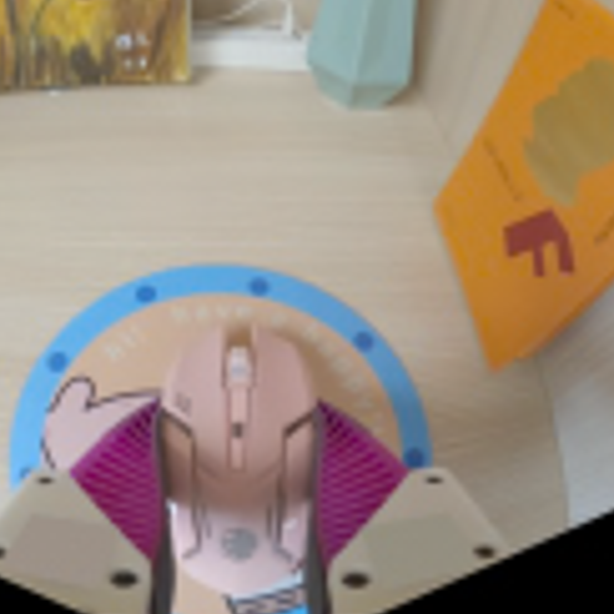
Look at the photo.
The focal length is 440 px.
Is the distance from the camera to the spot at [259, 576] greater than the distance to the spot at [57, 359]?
No

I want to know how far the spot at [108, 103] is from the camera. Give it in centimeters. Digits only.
33.3

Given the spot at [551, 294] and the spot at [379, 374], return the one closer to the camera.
spot at [551, 294]

